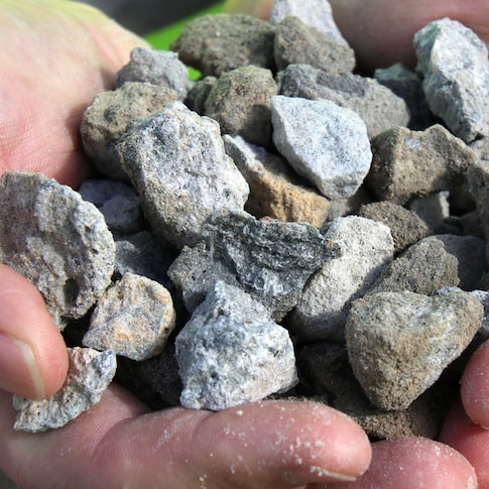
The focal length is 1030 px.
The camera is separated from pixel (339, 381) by 206 mm.
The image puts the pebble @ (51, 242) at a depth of 204 mm.
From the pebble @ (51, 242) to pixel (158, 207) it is 24 mm.
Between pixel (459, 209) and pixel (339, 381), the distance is 70 mm.
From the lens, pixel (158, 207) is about 218 mm away.
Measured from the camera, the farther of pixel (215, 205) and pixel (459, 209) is pixel (459, 209).
